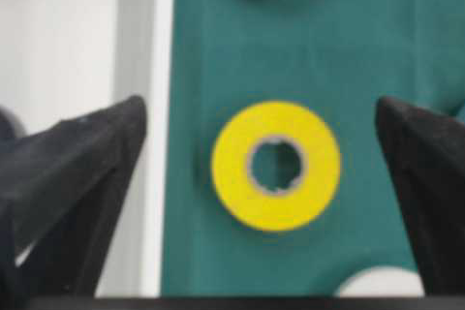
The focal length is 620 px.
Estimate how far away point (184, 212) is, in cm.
38.0
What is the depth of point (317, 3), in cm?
39.9
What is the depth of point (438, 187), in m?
0.12
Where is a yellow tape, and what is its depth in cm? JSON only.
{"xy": [276, 166], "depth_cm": 38.3}
